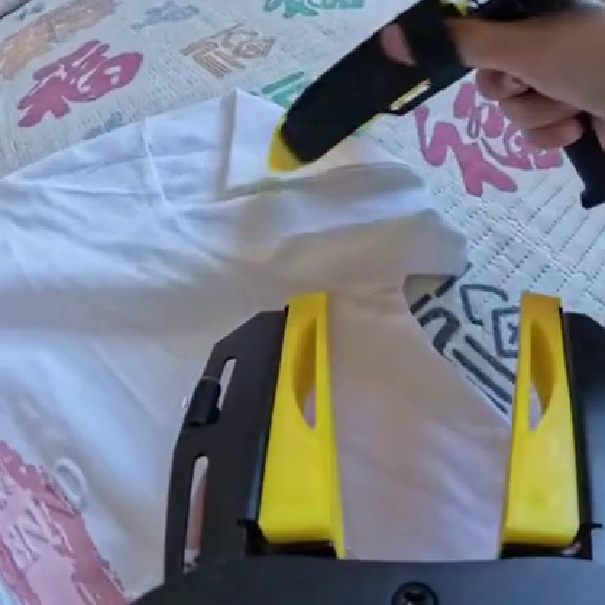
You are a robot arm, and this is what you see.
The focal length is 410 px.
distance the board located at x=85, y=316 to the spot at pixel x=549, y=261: not visible
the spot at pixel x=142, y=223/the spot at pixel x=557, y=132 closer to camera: the spot at pixel x=557, y=132
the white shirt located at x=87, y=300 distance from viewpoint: 8.3 in
